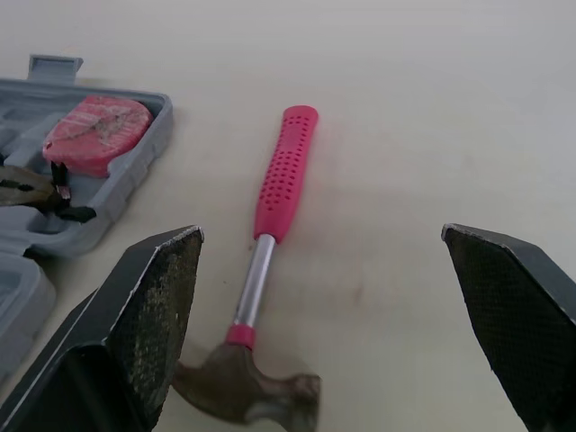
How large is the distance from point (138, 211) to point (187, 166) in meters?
0.042

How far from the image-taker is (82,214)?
0.159 m

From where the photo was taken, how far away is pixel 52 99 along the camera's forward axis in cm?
24.5

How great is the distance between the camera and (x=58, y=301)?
0.513ft

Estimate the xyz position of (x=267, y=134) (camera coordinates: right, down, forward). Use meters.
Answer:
(-0.015, -0.053, 0.230)

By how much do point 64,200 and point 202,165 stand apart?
0.251ft

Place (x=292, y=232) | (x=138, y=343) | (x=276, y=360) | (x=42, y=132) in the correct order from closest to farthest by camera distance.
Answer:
(x=138, y=343)
(x=276, y=360)
(x=292, y=232)
(x=42, y=132)

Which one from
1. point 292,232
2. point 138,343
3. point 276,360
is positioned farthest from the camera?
point 292,232

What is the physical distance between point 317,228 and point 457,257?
91 mm

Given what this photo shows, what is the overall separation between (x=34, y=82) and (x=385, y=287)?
0.886 feet

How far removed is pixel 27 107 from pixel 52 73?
0.104 feet

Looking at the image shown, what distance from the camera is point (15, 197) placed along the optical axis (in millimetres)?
181

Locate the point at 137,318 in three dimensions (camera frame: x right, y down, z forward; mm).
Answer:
(-27, 18, 62)

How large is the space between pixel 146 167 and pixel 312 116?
106 mm

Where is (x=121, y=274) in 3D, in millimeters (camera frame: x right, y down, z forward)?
(-32, 11, 66)

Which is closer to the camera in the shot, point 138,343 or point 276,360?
point 138,343

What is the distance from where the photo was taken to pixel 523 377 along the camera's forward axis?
6.7 centimetres

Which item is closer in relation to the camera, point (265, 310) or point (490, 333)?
point (490, 333)

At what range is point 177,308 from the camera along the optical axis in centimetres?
7.8

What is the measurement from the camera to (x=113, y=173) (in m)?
0.187

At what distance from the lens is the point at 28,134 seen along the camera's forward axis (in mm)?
220

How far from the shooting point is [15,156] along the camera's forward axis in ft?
0.684

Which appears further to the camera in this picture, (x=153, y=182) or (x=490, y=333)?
(x=153, y=182)
